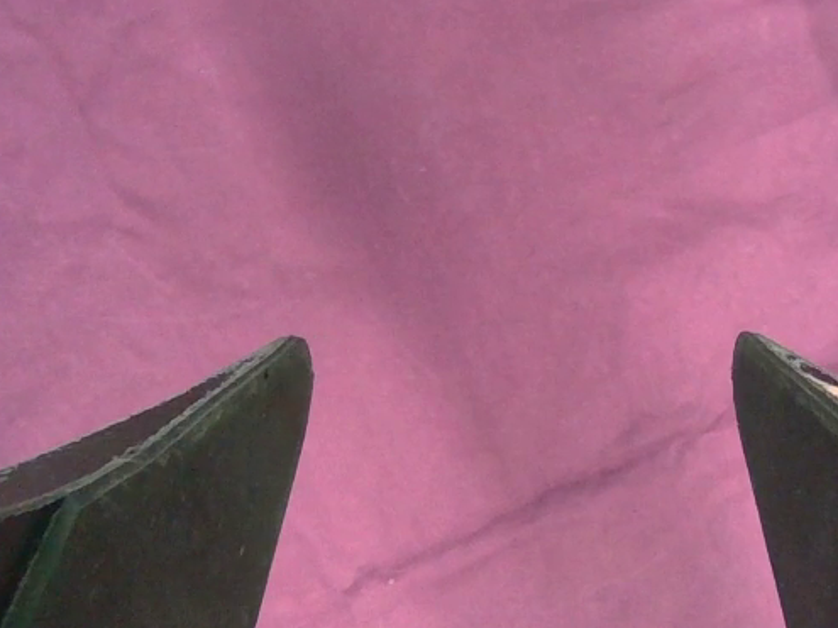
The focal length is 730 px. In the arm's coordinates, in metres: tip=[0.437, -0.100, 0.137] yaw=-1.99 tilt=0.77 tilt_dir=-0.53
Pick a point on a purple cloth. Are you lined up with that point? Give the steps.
Purple cloth: pixel (508, 121)
Where the gripper would land if lowered straight down: (488, 272)
Offset right in the image ≈ 0.008 m
Offset up in the image ≈ 0.054 m
Image right, in the arm's axes = (cos(yaw), sin(yaw)) = (cos(-1.99), sin(-1.99)) = (-0.407, -0.913)
Image up, in the arm's axes = (-sin(yaw), cos(yaw)) = (0.913, -0.407)
Move = offset right * image right + offset up * image up = 0.008 * (-0.407, -0.913) + 0.054 * (0.913, -0.407) = (0.046, -0.029) m
Goal = tip + move = (0.437, -0.100) + (0.046, -0.029) = (0.483, -0.129) m
Length of the move = sqrt(0.046^2 + (-0.029)^2) = 0.054 m
Lined up (within 0.02 m)? 0.054 >= 0.02, so no
